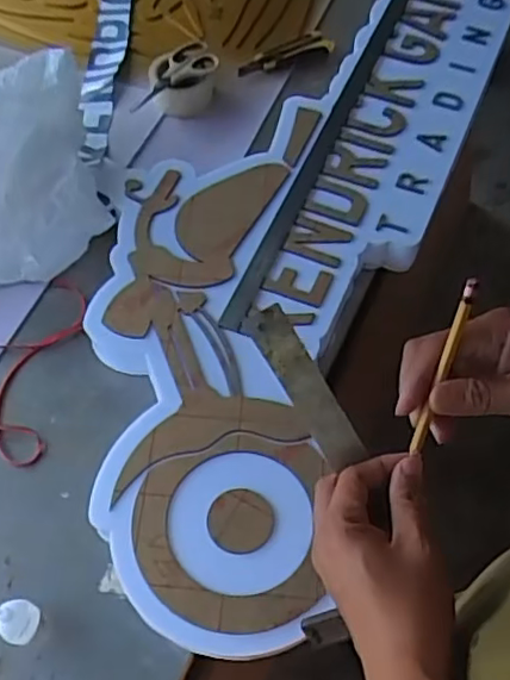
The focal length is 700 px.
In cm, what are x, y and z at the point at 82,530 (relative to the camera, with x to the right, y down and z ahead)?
(-20.8, 23.1, 83.1)

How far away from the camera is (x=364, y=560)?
0.39m

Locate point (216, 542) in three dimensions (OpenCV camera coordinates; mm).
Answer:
(-43, 223, 753)

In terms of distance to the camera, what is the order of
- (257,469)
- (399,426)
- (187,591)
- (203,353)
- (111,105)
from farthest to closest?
(399,426) > (111,105) > (203,353) > (257,469) > (187,591)

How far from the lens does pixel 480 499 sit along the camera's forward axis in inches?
80.64

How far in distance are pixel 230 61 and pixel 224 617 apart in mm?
929

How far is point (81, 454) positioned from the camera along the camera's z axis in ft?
2.91

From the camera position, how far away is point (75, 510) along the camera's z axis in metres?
0.84

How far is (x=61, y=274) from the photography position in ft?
3.28

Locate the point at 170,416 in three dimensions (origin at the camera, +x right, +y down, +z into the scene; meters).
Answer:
(-0.101, 0.092, 0.835)

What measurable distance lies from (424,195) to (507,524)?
137.2cm

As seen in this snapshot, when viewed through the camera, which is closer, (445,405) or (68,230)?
(445,405)

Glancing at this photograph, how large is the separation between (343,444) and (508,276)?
1711mm

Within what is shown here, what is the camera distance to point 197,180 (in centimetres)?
102.5

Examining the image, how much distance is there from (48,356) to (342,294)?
0.40 meters

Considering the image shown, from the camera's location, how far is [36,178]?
975 mm

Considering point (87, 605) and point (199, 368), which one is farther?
point (199, 368)

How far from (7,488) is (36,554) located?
0.305 feet

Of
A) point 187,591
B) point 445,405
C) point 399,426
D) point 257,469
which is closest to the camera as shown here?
point 445,405

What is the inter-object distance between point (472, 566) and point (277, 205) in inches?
56.15

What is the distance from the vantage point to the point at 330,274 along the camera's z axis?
3.120 feet

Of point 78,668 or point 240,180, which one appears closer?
point 78,668

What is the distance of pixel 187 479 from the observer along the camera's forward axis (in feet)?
2.60
